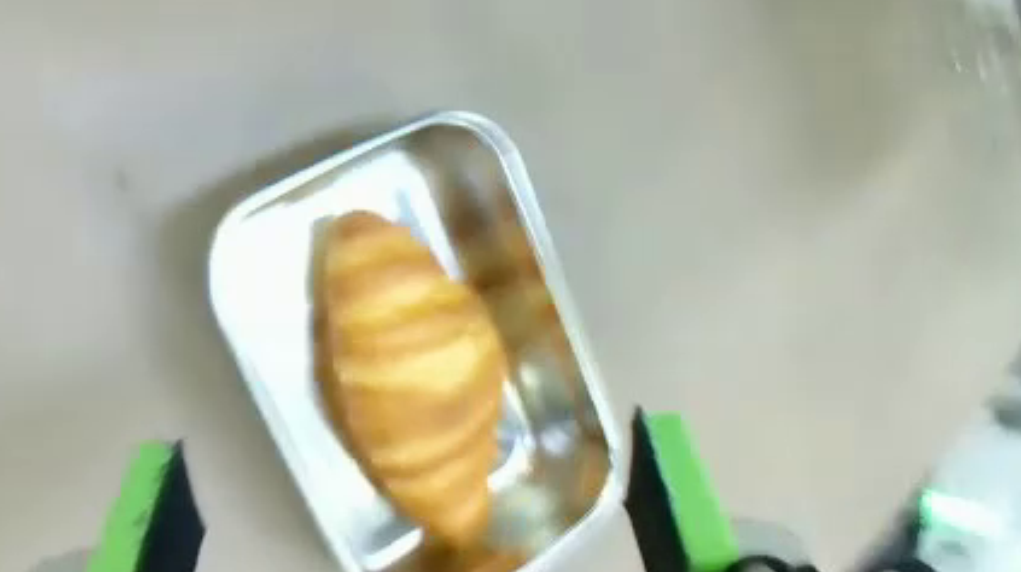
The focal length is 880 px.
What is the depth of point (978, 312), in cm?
62.7
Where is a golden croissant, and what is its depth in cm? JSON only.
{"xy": [416, 368], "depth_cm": 33.2}
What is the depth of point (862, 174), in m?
0.54
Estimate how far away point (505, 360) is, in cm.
37.3
